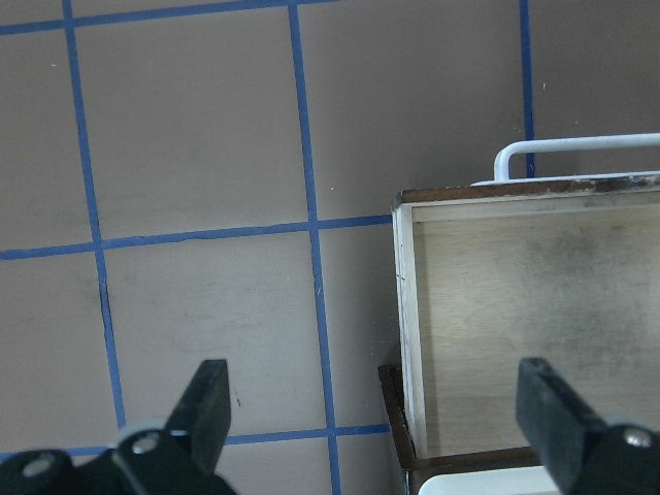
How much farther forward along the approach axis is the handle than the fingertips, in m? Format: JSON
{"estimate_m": 0.238}
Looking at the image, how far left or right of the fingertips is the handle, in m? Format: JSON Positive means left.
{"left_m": -0.209}
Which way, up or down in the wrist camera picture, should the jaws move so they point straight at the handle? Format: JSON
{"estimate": "up"}
